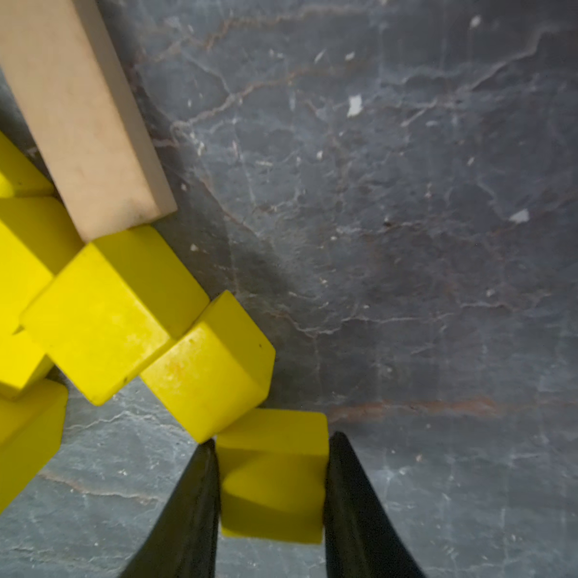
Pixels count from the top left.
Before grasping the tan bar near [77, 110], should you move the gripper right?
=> no
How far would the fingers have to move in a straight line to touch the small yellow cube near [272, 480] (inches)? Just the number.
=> 0.4
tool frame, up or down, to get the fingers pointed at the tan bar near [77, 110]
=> up
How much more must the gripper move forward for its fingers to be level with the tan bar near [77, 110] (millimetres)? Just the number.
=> 28
